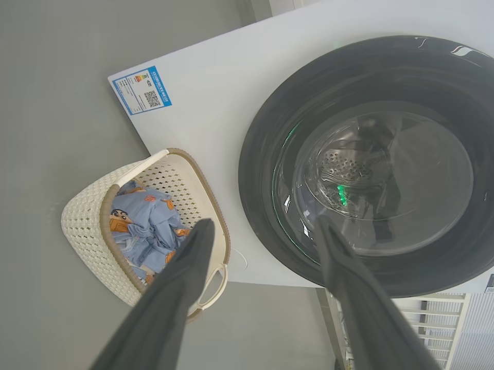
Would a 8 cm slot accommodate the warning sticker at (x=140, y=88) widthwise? Yes.
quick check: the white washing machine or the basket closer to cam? Pretty sure it's the white washing machine.
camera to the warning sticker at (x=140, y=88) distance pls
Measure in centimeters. Its depth is about 42.7 cm.
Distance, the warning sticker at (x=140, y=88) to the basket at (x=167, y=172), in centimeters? Looks like 15.6 cm.
